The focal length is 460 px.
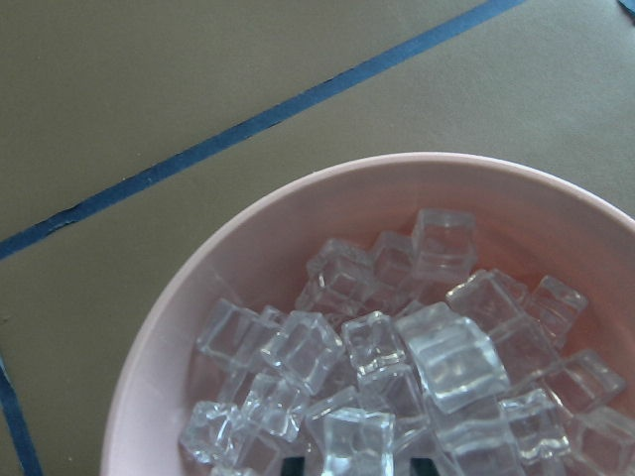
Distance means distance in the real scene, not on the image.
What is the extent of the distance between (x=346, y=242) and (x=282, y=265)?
0.099 ft

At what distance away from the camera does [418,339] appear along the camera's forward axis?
0.553ft

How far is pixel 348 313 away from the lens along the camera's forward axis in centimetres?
19.6

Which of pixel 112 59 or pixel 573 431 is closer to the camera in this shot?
pixel 573 431

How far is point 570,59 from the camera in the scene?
0.257 m

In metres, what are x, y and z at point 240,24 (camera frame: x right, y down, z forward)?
(-0.046, -0.126, 0.273)

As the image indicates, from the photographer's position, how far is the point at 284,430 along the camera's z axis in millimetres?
177

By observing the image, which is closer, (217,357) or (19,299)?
(217,357)

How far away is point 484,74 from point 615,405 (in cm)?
17.8

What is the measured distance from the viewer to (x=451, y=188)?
0.548 feet

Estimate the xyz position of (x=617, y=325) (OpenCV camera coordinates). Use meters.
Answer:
(0.115, 0.034, 0.176)

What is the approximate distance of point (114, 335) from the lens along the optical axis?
0.808ft

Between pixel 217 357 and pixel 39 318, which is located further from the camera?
pixel 39 318

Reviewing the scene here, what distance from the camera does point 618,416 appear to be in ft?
0.576

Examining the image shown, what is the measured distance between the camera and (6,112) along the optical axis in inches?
10.71

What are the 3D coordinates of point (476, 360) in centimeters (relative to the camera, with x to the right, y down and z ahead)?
(5.4, 4.2, 15.7)

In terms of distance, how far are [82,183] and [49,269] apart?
0.051 metres

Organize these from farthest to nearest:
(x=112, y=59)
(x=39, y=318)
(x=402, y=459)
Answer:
(x=112, y=59), (x=39, y=318), (x=402, y=459)

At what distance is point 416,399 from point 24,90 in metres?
0.279

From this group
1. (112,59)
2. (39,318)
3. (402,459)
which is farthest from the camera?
(112,59)

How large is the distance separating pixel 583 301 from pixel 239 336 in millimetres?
138

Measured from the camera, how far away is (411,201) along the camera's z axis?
0.588ft

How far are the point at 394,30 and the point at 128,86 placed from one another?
0.159m
